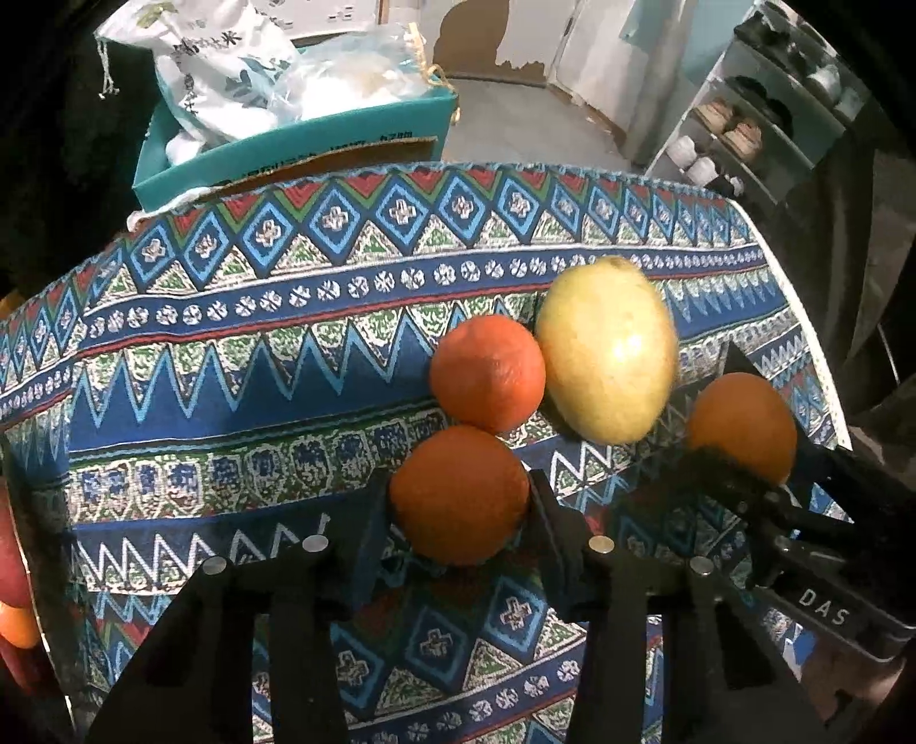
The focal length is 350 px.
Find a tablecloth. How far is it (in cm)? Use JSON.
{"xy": [241, 367], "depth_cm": 13.3}
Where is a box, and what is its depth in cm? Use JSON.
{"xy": [298, 152], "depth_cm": 25.9}
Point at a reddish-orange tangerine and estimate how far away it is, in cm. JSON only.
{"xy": [488, 374], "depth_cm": 11.7}
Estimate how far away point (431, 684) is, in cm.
10.6
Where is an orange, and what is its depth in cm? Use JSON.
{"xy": [460, 495], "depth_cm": 9.6}
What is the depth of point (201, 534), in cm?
10.0
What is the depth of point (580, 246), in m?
0.201
